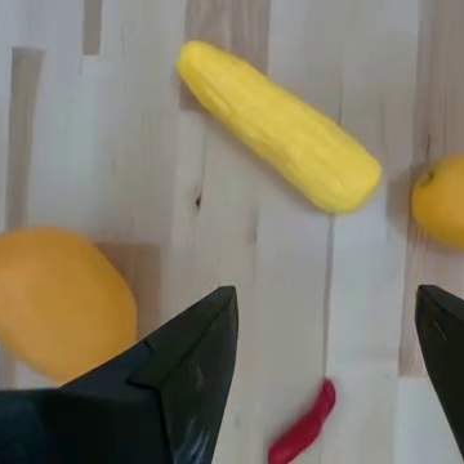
After a quarter turn clockwise of the image, which of the red chilli @ [307, 422] or the orange fruit @ [56, 299] lies closer to the right edge?
the orange fruit
To extend this photo's scene beyond the orange fruit @ [56, 299], continuing away from the gripper, should I add canvas on the right or left edge?
left
If this image were mirrored top-to-bottom, would the red chilli @ [307, 422] then be to the right or left of the orange fruit @ [56, 299]?
right
If y coordinates were measured upward from the bottom edge of the photo, which of the red chilli @ [307, 422] or the orange fruit @ [56, 299] would have the larger y?
the orange fruit
Starting from the middle of the photo, should the arm slide right or left to touch the red chilli @ [307, 422]?
right
